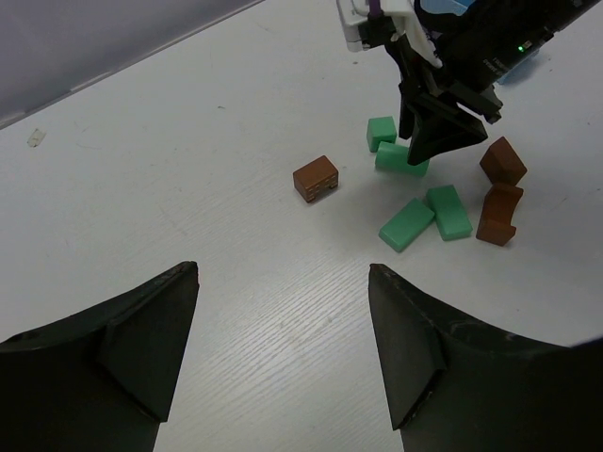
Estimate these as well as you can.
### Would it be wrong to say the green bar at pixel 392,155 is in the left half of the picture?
yes

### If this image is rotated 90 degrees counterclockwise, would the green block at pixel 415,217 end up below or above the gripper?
above

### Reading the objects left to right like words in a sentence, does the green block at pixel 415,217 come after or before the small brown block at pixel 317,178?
after

